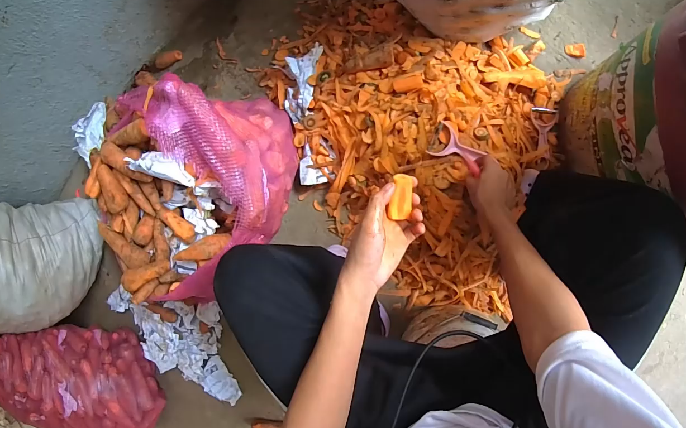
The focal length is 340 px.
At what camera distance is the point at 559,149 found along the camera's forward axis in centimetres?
62.3

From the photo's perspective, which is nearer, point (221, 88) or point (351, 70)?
point (351, 70)

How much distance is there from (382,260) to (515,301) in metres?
0.163

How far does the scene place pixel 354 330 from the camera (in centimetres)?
36.9

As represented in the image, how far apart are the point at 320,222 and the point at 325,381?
473 mm

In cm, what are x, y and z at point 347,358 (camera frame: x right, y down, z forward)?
(0.3, 15.8, 35.5)

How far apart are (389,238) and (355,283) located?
0.241 ft

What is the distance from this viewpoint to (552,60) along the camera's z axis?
24.09 inches

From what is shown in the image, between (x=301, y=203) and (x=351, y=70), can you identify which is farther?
(x=301, y=203)

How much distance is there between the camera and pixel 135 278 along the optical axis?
557 mm

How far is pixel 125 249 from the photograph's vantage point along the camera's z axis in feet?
1.967

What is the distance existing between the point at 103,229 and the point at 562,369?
0.811 metres

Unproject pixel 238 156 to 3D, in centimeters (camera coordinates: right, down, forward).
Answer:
(-16.8, -9.4, 52.9)

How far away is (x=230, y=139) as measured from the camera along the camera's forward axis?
1.686ft

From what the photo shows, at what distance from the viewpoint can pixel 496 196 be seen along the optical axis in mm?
465

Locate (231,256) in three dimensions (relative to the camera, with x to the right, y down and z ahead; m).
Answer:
(-0.145, 0.052, 0.428)

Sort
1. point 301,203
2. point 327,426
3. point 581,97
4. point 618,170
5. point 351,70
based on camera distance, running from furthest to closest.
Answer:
1. point 301,203
2. point 351,70
3. point 581,97
4. point 618,170
5. point 327,426

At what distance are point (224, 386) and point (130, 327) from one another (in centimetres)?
40.2

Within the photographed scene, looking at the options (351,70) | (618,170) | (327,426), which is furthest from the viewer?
(351,70)

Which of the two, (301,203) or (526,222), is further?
(301,203)

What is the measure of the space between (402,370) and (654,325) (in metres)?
0.306

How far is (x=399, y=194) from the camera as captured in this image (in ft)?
1.324

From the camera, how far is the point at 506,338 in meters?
0.359
